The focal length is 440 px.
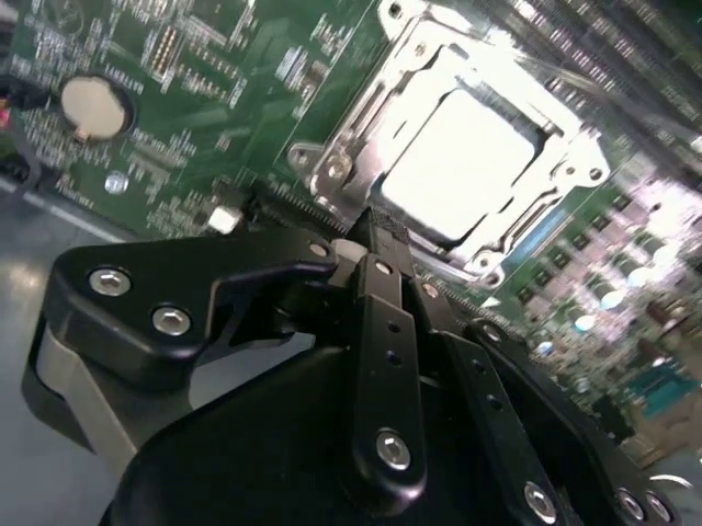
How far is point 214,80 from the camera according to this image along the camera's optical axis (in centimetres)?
14.5

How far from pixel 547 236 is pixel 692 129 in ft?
0.198

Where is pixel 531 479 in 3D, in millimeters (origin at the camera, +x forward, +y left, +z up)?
(70, -30, -36)

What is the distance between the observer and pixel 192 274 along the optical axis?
84mm

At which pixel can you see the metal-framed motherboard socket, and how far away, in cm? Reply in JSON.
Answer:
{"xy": [329, 164], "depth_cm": 15.5}

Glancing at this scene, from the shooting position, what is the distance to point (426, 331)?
0.109 metres

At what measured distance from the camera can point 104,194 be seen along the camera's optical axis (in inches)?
6.47

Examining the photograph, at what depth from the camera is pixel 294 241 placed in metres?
0.113

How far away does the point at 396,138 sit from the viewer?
0.488 feet

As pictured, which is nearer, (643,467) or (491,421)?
(491,421)

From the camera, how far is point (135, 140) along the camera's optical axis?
6.09 inches

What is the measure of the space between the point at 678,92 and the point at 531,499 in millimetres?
151

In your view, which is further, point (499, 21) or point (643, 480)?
point (499, 21)

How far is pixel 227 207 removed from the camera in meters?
0.151

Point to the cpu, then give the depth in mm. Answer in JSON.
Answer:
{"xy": [461, 164], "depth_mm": 153}

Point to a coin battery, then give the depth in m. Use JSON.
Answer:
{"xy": [93, 104], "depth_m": 0.143}

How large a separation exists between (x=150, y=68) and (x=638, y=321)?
227 mm

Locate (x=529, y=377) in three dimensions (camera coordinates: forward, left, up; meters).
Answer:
(0.108, -0.045, -0.030)

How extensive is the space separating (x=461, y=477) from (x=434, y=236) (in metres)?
0.107

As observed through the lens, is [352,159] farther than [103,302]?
Yes
